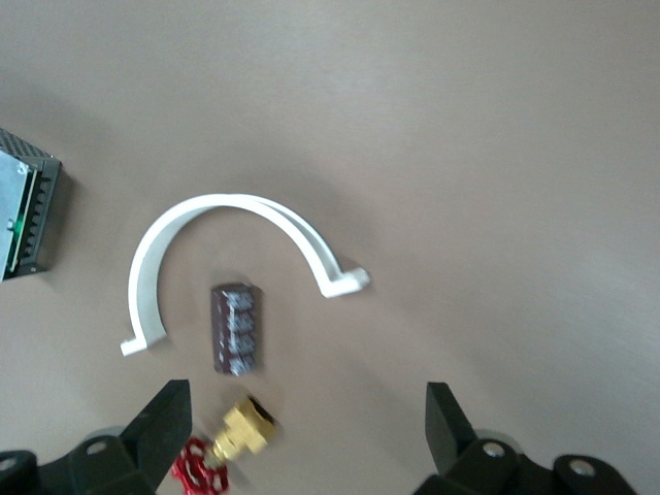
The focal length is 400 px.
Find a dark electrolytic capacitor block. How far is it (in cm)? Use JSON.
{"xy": [235, 327], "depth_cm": 27.7}
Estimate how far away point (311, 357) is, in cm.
29.6
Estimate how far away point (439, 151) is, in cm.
25.0
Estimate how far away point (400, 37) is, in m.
0.245
